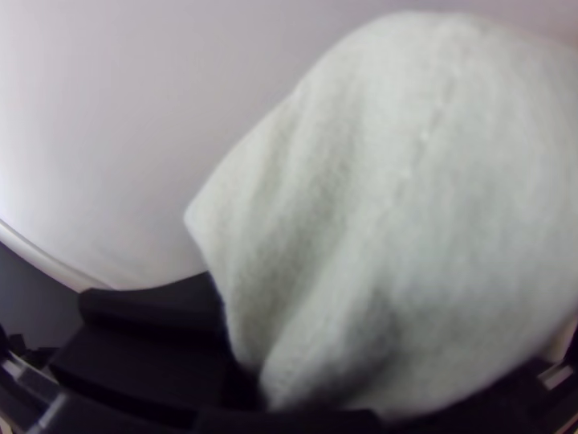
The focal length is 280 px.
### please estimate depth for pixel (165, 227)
Looks like 58.7 centimeters.

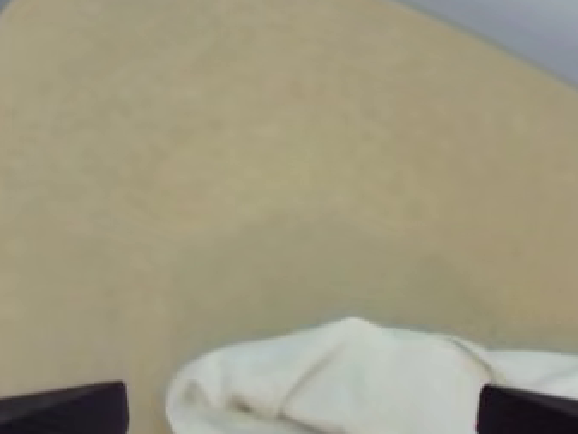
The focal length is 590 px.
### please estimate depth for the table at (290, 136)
Looks like 39.5 centimeters.

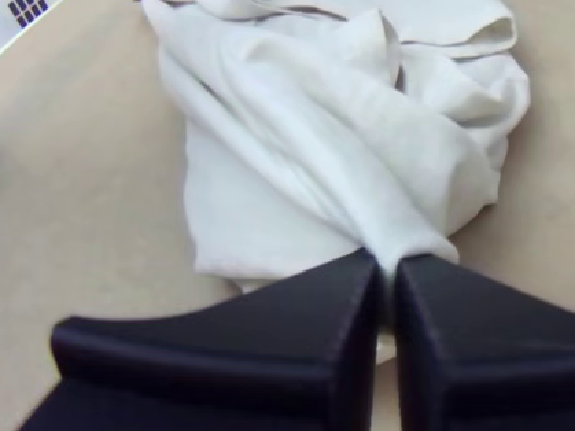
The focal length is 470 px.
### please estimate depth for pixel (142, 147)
Looks like 32.4 centimeters.

